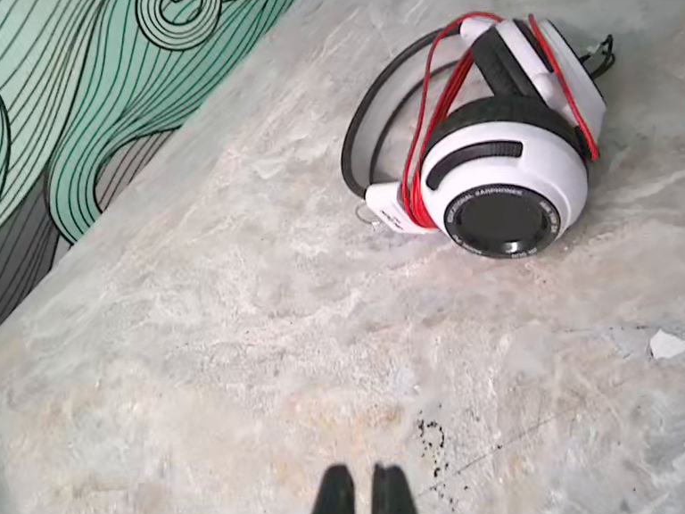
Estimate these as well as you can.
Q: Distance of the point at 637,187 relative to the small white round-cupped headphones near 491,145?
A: ~11.7 centimeters
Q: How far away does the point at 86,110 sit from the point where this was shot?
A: ~68.7 centimeters
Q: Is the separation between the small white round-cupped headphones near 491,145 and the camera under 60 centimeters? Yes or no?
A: yes
